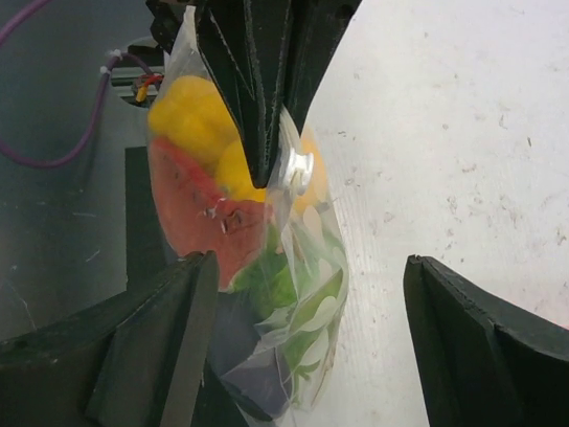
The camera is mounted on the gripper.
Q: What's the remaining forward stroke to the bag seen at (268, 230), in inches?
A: The bag seen at (268, 230): 1.7 inches.
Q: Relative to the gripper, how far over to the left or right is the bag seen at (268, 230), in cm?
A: Probably 2.0 centimeters to the left.
